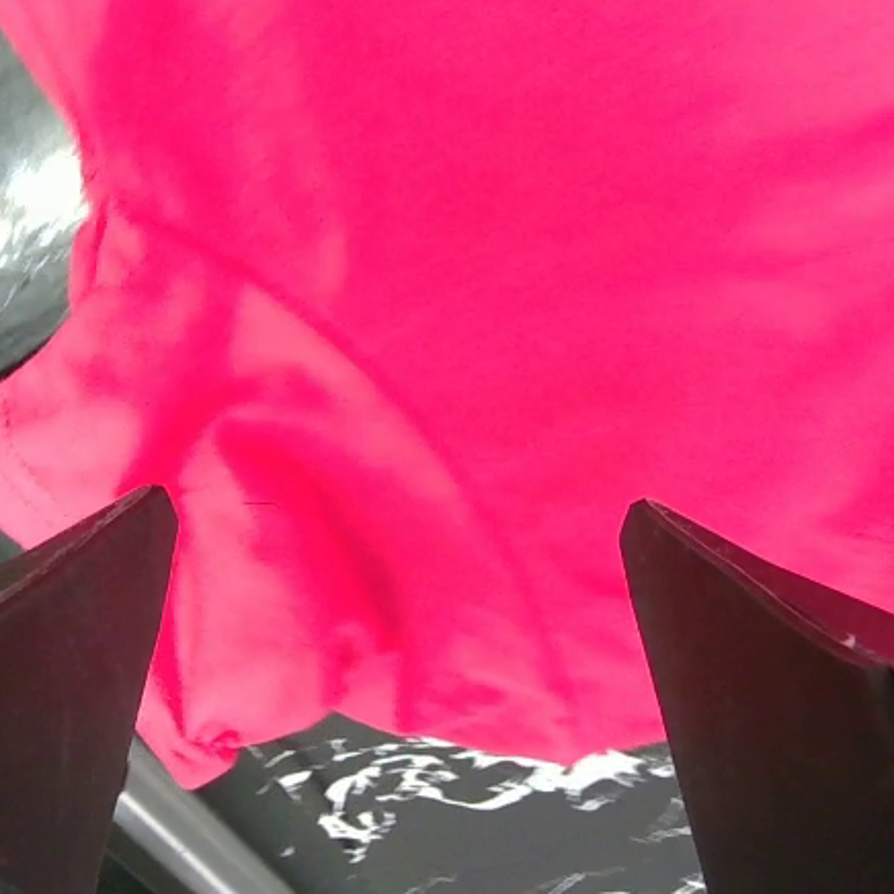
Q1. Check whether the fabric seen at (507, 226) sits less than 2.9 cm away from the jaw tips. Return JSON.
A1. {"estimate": false}

